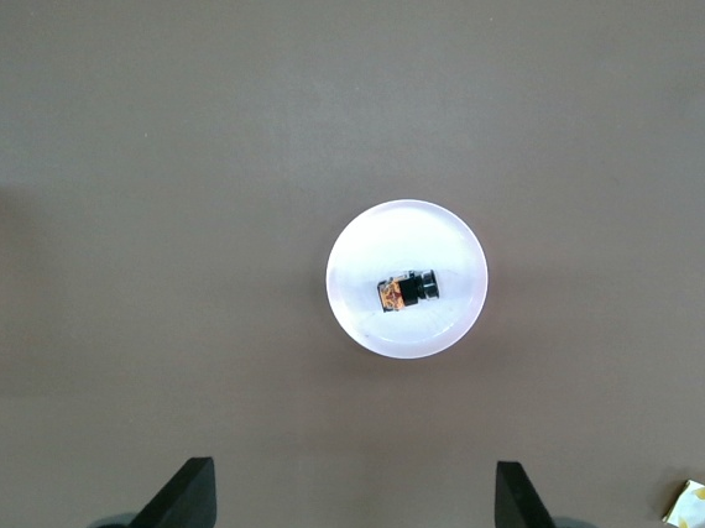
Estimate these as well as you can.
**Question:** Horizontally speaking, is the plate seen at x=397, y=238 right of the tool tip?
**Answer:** yes

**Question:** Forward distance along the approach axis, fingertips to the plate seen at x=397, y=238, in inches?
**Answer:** 15.9

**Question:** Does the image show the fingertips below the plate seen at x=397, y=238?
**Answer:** yes

